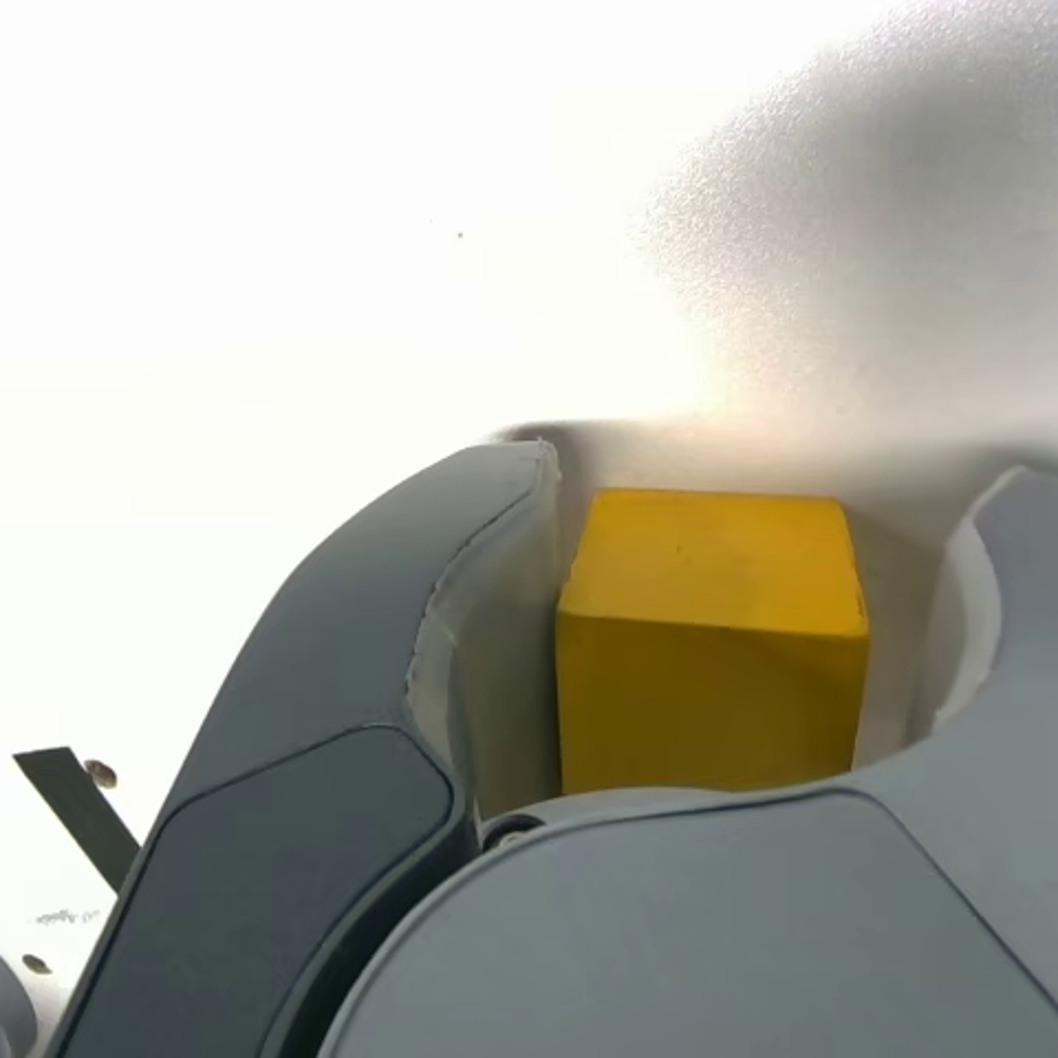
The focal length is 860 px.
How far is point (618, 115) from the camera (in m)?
0.121
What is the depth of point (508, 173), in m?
0.128
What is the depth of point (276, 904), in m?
0.062
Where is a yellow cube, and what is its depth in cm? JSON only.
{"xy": [713, 642], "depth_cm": 11.2}
